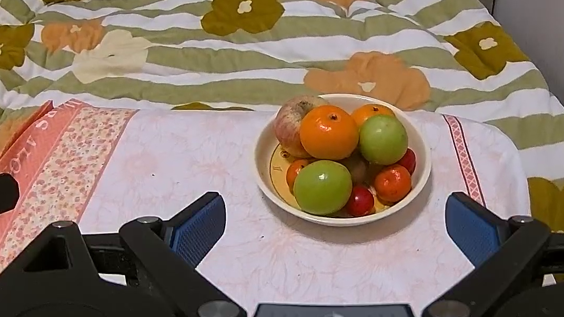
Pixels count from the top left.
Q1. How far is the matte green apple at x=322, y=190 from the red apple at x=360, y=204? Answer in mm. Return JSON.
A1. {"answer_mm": 47}

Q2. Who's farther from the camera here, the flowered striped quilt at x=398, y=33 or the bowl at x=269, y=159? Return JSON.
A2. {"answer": "flowered striped quilt"}

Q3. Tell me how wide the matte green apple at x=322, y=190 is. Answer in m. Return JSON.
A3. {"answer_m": 0.06}

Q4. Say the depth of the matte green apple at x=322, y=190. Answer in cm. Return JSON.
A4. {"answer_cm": 36}

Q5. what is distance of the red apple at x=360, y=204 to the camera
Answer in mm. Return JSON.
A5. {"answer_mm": 380}

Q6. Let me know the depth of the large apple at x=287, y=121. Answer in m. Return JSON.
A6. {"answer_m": 0.42}

